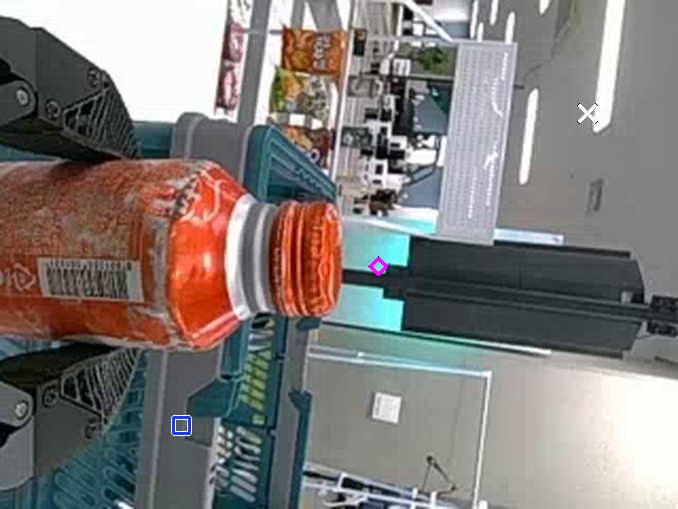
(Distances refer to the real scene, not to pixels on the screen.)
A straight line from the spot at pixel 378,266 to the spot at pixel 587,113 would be 3.3 meters long.
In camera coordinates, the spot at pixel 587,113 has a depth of 4.4 meters.
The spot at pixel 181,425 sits 0.3 meters from the camera.
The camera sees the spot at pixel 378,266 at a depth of 2.2 meters.
